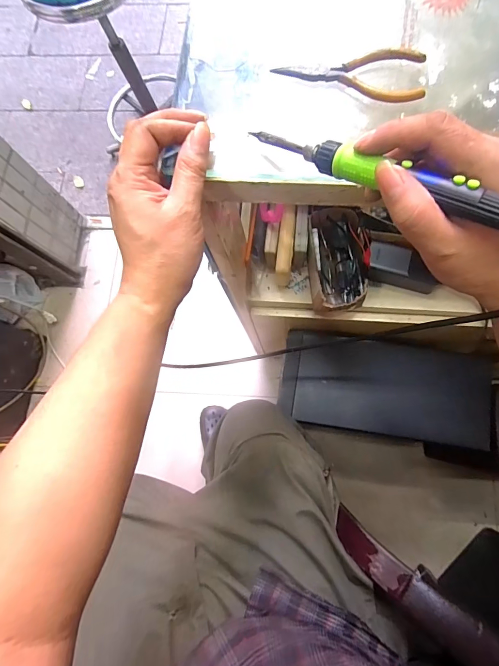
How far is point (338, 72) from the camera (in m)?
0.296
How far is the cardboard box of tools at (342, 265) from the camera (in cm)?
60.4
